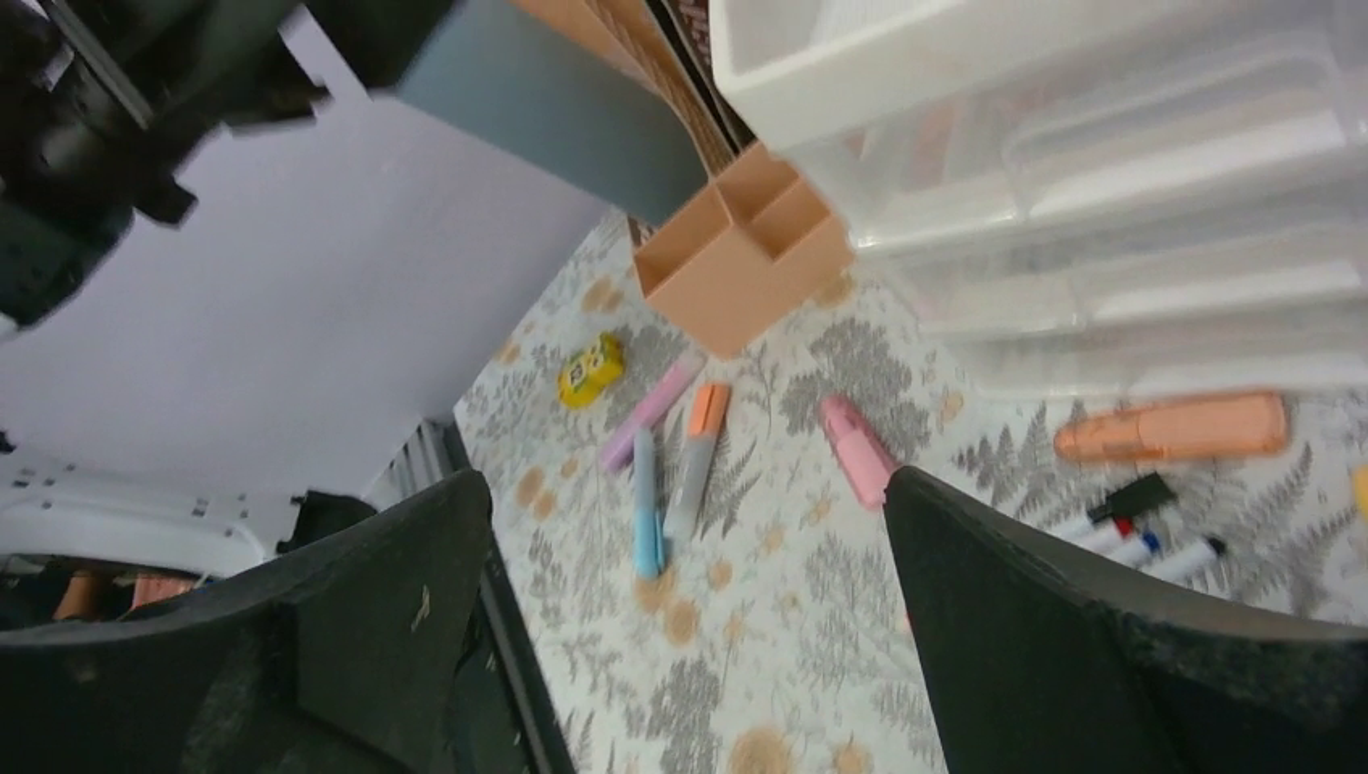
[INFO] required jaw opening for the orange highlighter near 1213,426: 2.5 centimeters
[INFO] more remote of the pink highlighter near 857,447 and the orange highlighter near 1213,426: the pink highlighter
[INFO] distance between the pink highlighter near 857,447 and the orange highlighter near 1213,426: 16.8 centimeters
